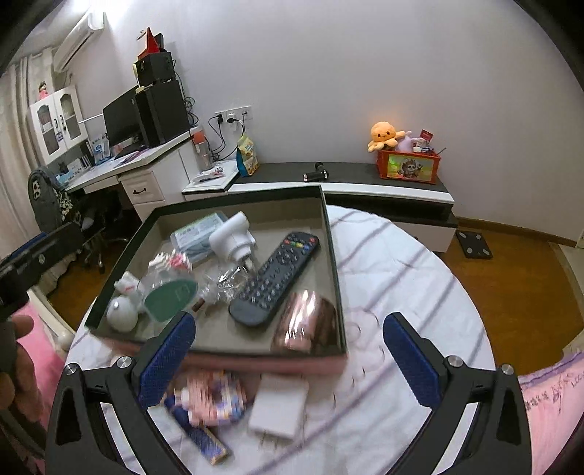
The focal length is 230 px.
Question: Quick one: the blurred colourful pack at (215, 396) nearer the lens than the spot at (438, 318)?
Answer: Yes.

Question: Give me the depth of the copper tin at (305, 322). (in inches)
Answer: 6.9 inches from the camera.

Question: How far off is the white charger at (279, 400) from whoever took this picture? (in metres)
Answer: It's roughly 0.150 metres from the lens.

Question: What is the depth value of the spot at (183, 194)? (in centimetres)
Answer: I'd say 118.5 centimetres.

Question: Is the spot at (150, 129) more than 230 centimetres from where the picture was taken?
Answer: No.

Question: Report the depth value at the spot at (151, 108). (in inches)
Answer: 34.7 inches.

